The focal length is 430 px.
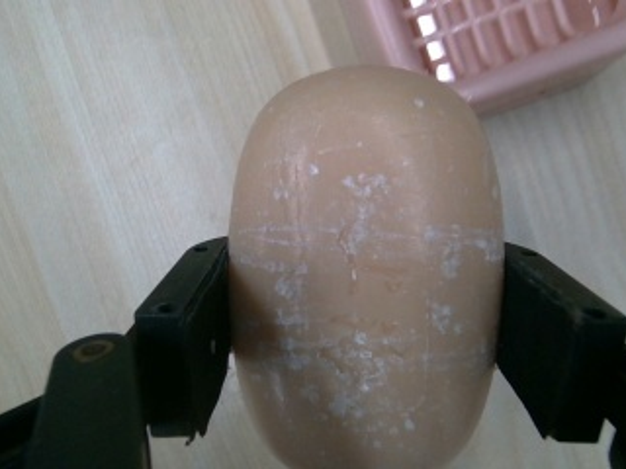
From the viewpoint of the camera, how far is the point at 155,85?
15.6 cm

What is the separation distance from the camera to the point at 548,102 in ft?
0.483

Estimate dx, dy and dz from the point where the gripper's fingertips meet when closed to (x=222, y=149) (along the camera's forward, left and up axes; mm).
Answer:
(44, 43, 40)

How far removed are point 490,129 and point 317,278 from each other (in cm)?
11.0

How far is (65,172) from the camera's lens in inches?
6.31

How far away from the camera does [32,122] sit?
6.30 inches

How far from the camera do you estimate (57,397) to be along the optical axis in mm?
55

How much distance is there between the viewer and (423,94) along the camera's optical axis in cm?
7.5

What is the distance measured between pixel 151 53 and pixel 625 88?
0.553ft

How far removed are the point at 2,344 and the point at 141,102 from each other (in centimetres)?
10.9

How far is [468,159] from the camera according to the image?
73 millimetres

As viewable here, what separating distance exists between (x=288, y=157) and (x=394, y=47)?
2.63 inches

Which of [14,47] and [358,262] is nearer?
[358,262]

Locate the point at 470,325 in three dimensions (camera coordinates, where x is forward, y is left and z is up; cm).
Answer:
(7.3, -2.7, -1.6)

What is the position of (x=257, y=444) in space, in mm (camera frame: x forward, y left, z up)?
(162, 21, -81)

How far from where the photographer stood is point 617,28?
11.5 centimetres

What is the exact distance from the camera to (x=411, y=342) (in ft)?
0.229

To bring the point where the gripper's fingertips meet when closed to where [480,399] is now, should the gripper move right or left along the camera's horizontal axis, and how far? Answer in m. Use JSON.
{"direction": "right", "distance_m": 0.022}

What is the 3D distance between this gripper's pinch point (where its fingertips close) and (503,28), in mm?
77

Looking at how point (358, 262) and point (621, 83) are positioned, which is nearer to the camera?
point (358, 262)

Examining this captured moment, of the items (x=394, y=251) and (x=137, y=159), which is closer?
(x=394, y=251)

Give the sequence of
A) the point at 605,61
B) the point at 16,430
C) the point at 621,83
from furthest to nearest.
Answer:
the point at 621,83 > the point at 605,61 > the point at 16,430

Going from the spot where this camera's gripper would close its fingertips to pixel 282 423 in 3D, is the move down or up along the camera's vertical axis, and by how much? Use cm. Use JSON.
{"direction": "down", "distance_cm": 2.6}

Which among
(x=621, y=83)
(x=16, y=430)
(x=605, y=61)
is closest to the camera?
(x=16, y=430)

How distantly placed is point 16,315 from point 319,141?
0.157 meters

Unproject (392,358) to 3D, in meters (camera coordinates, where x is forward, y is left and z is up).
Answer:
(0.070, -0.013, -0.020)
